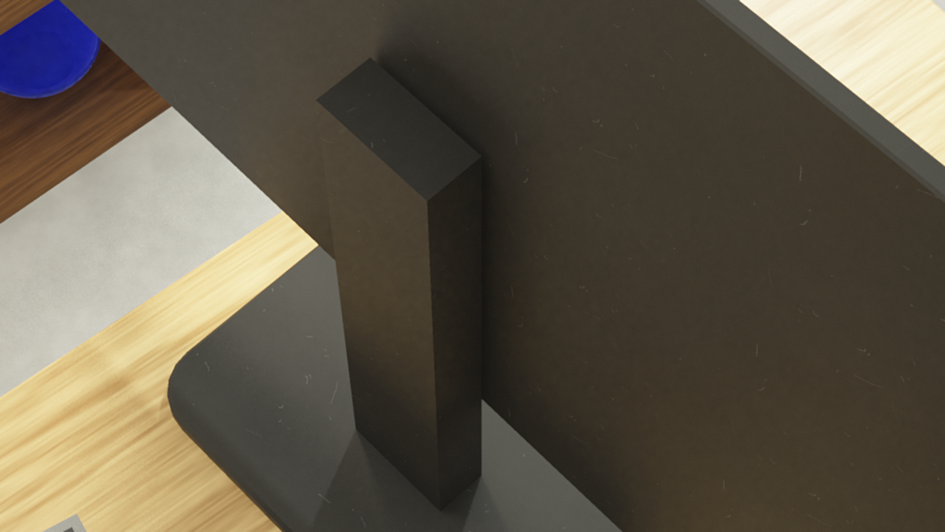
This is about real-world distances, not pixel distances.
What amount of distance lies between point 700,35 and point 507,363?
302 mm

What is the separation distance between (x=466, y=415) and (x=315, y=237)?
104 mm

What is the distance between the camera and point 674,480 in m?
0.800

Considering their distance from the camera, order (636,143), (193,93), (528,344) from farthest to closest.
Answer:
(193,93), (528,344), (636,143)

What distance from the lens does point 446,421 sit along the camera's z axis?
0.891m

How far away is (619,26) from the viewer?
23.85 inches

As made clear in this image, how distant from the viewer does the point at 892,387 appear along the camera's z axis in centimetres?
62.0

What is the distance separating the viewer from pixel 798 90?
55.4 centimetres

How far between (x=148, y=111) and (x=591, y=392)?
1344mm

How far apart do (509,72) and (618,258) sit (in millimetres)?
73

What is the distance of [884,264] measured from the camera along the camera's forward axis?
57.8 cm

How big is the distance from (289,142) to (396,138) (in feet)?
0.504

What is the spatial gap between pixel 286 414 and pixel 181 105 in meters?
0.146

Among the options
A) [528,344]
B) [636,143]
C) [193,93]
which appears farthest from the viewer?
[193,93]

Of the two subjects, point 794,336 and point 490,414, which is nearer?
point 794,336

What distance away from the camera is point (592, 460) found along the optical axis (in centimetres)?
85.4

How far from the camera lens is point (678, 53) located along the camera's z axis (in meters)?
0.590

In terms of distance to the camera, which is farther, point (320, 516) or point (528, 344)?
point (320, 516)

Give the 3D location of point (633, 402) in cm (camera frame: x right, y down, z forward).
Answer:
(5.7, 4.8, 78.0)

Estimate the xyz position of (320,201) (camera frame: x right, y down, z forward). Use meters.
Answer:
(-0.062, -0.026, 0.904)

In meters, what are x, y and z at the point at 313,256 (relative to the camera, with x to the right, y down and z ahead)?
(-0.074, -0.005, 1.027)

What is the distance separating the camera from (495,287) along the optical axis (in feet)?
2.664
